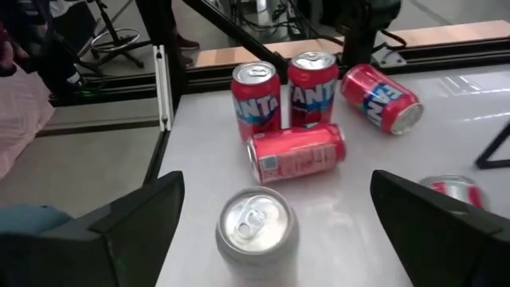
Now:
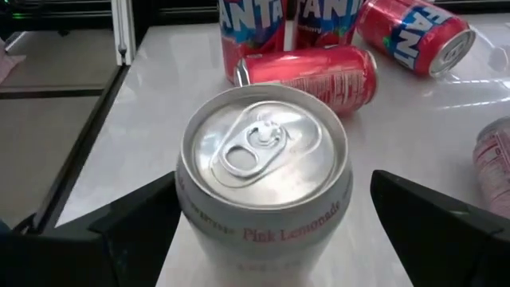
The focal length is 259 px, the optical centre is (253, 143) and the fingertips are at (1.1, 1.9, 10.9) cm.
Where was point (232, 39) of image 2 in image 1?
[244, 121]
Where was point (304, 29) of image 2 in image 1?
[295, 108]
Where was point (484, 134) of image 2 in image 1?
[427, 182]
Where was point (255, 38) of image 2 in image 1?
[259, 121]
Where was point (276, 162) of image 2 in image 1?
[260, 230]
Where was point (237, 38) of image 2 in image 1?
[247, 121]
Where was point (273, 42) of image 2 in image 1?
[273, 121]
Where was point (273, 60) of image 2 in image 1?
[272, 139]
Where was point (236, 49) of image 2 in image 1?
[247, 127]
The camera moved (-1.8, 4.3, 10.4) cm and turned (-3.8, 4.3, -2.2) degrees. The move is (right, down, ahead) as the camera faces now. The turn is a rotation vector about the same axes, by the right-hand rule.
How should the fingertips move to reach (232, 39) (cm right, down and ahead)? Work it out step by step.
In image 1: (244, 121)
Lens distortion: small
Without the rotation = (244, 121) rotated by (3.8, -4.3, 2.2) degrees = (225, 103)
Disparity in y = 103 - 39 = 64 px
Pixels from centre = 103 - 143 = -40 px
Depth = (focal length * move down - pixels from centre * move ahead) / disparity = (259 * 4.3 - (-40) * 10.4) / 64 = (1113.7 - (-416)) / 64 = 1529.7 / 64 = 23.9 cm
Right of the camera = (x - centre x) * depth / focal length = (232 - 253) * 23.9 / 259 = -1.9 cm
Down from the camera = (y - centre y) * depth / focal length = (39 - 143) * 23.9 / 259 = -9.6 cm
From the fingertips = (right, down, depth) - fingertips = (-1.9, -9.6, 23.9) - (1.1, 1.9, 10.9) = (-3.0, -11.5, 13.0) cm
Between the fingers? no
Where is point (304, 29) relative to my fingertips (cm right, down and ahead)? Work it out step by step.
In image 1: (295, 108)
Lens distortion: small
Without the rotation = (295, 108) rotated by (3.8, -4.3, 2.2) degrees = (277, 92)
Disparity in y = 92 - 29 = 63 px
Pixels from centre = 92 - 143 = -51 px
Depth = (focal length * move down - pixels from centre * move ahead) / disparity = (259 * 4.3 - (-51) * 10.4) / 63 = (1113.7 - (-530.4)) / 63 = 1644.1 / 63 = 26.1 cm
Right of the camera: about 5.1 cm
Down from the camera: about -11.6 cm
From the fingertips = (right, down, depth) - fingertips = (5.1, -11.6, 26.1) - (1.1, 1.9, 10.9) = (4.0, -13.5, 15.2) cm
Between the fingers? no
